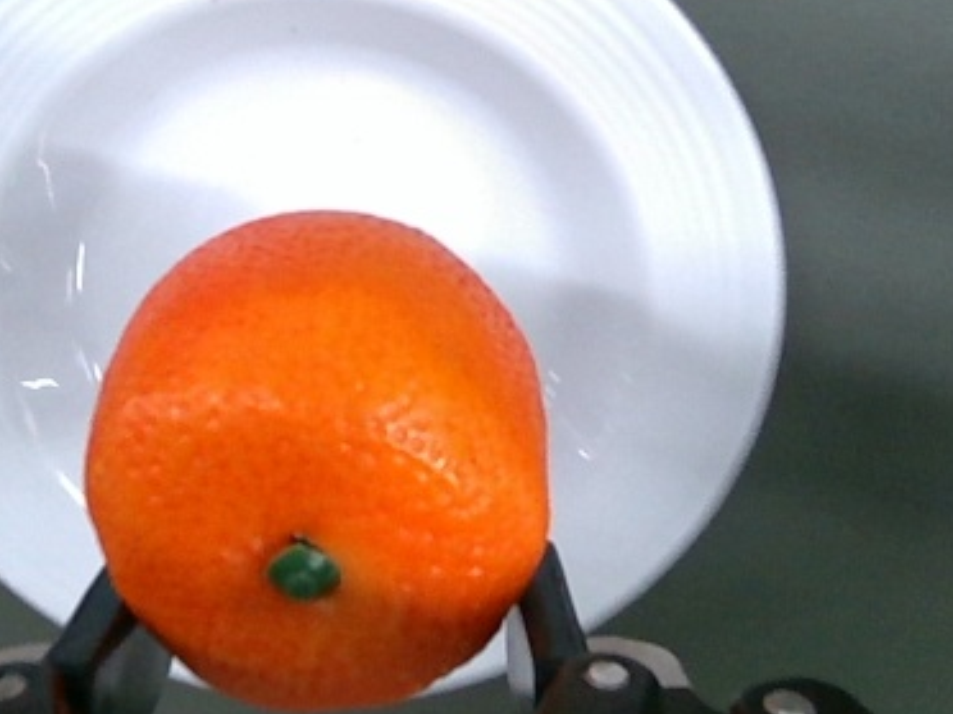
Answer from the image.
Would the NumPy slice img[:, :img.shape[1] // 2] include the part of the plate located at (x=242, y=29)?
yes
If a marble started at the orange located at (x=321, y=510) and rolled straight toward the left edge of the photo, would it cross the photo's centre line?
no
